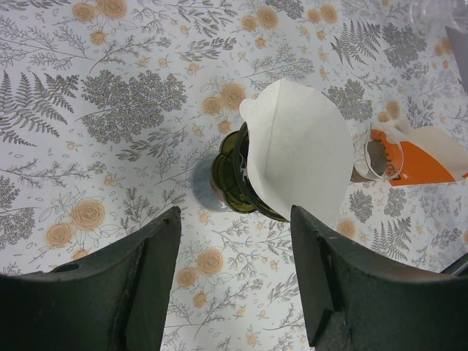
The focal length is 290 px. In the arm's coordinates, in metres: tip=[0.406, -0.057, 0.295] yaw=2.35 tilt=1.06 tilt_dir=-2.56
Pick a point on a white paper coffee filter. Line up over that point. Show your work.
White paper coffee filter: at (301, 153)
Spot straight below the gripper: (170, 219)
Offset right in the picture ≈ 0.075 m
Offset up in the picture ≈ 0.050 m
Picture right, in the arm's axes = (cos(yaw), sin(yaw)) = (cos(2.35), sin(2.35)) = (-0.703, 0.711)
Picture up, in the arm's axes = (-sin(yaw), cos(yaw)) = (-0.711, -0.703)
Move = offset right · picture right + offset up · picture up = 0.075 · (-0.703, 0.711) + 0.050 · (-0.711, -0.703) = (-0.088, 0.018) m
Goal = tip + move = (0.406, -0.057) + (-0.088, 0.018) = (0.318, -0.039) m
Length of the move = √((-0.088)² + 0.018²) = 0.090 m
Lined up before moving (within 0.02 m)? 0.090 ≥ 0.02, so no
